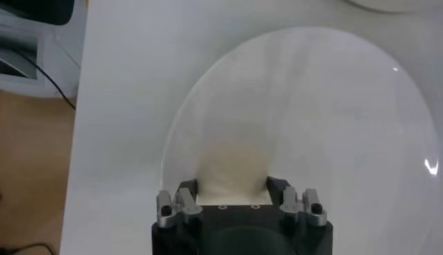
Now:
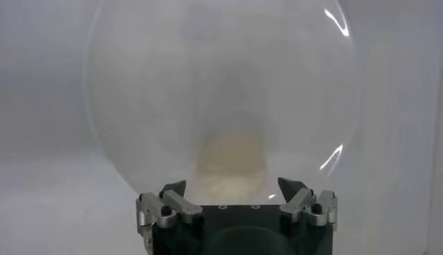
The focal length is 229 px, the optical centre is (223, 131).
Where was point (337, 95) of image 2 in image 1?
[410, 194]
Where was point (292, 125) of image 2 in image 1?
[356, 219]
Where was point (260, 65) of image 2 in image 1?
[332, 156]
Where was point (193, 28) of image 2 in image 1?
[271, 116]
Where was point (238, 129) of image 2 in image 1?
hidden
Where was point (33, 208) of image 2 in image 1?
out of view
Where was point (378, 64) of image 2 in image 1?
out of view
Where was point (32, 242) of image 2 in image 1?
out of view
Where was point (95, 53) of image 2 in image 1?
[176, 138]
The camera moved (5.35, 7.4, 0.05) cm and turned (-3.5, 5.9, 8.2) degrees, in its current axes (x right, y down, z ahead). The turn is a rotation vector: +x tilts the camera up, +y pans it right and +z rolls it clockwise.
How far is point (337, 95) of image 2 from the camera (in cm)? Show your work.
In image 1: (410, 194)
Lens distortion: small
Corrected for the turn = (410, 194) rotated by (3.5, -5.9, -8.2) degrees = (377, 152)
Shift in y = 152 - 95 = 57 px
Pixels from centre = 152 - 131 = 21 px
Depth = (focal length * move down - pixels from centre * move ahead) / shift = (229 * 7.4 - 21 * 0.05) / 57 = (1694.6 - 1.05) / 57 = 1693.55 / 57 = 29.7 cm
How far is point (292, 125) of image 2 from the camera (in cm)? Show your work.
In image 1: (356, 219)
Lens distortion: small
Corrected for the turn = (356, 219) rotated by (3.5, -5.9, -8.2) degrees = (333, 182)
Shift in y = 182 - 125 = 57 px
Pixels from centre = 182 - 131 = 51 px
Depth = (focal length * move down - pixels from centre * move ahead) / shift = (229 * 7.4 - 51 * 0.05) / 57 = (1694.6 - 2.55) / 57 = 1692.05 / 57 = 29.7 cm
